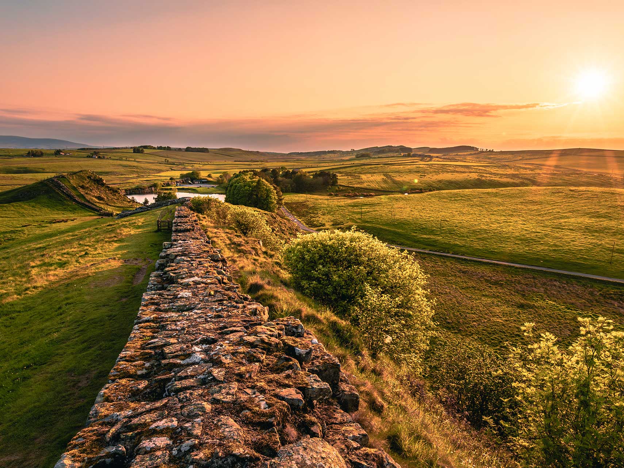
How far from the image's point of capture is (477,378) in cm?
2448

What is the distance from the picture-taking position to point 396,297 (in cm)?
2612

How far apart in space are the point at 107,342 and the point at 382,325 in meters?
16.7

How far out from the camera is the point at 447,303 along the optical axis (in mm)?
45406

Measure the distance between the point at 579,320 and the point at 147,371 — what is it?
73.0ft

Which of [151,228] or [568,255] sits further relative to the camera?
[568,255]

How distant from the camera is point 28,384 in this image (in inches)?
437

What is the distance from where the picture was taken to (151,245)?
100 feet

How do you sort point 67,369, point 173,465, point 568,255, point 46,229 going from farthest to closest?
point 568,255 > point 46,229 > point 67,369 > point 173,465

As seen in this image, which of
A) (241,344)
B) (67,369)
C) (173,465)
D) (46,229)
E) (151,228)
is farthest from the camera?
(46,229)

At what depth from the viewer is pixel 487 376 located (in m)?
24.9

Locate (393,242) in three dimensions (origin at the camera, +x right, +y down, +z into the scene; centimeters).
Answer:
(2272, 264, 7537)

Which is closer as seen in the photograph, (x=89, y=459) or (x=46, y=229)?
(x=89, y=459)

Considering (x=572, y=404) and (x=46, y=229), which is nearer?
(x=572, y=404)

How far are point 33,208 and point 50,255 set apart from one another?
55.2 m

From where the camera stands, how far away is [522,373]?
19406 millimetres

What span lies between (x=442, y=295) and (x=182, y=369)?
161 feet

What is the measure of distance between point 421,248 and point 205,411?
71.4 metres

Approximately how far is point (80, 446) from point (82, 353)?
983cm

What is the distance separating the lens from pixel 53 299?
1868 cm

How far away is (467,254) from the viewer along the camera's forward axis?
2558 inches

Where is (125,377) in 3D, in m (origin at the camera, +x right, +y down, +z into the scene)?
(-5.06, 3.91, 7.50)

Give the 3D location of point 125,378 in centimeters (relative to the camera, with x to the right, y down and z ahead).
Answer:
(-499, 389, 738)
